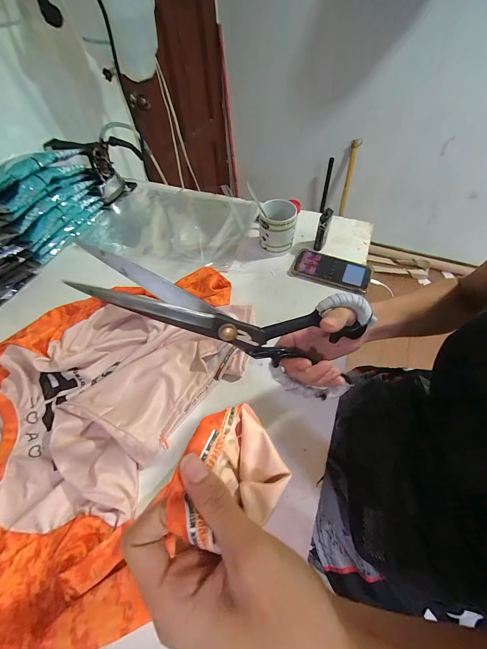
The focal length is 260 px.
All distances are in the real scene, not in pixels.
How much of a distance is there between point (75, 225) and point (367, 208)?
164.8cm

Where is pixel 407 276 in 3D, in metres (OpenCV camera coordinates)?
(1.038, -0.303, 1.669)

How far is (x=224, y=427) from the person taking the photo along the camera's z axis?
0.170m

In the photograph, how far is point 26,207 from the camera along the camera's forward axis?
0.576 meters

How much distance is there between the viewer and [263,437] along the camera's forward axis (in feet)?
0.602

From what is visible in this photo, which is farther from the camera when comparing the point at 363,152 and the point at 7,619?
the point at 363,152

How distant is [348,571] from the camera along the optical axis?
377 millimetres

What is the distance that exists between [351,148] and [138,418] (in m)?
1.697

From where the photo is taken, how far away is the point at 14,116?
0.635 metres

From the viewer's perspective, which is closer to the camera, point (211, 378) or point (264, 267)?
point (211, 378)

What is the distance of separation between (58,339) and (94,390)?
0.460ft

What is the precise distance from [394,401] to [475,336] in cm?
13.4

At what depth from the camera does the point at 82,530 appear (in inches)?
13.22

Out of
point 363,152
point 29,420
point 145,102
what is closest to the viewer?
point 29,420

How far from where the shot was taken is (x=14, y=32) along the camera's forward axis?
0.573m

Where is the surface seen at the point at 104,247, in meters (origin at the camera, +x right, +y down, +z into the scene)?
(-0.367, -0.205, 0.696)

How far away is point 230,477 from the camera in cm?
17.6

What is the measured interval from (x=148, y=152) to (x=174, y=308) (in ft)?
2.619

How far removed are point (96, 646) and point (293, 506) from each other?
25.3 cm

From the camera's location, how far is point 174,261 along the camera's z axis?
0.612m

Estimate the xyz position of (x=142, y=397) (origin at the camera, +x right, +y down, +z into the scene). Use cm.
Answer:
(-16.8, 12.2, 43.8)

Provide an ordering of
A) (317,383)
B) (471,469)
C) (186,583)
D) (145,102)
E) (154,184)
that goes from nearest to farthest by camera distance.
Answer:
(186,583) → (317,383) → (471,469) → (154,184) → (145,102)

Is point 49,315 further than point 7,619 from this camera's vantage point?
Yes
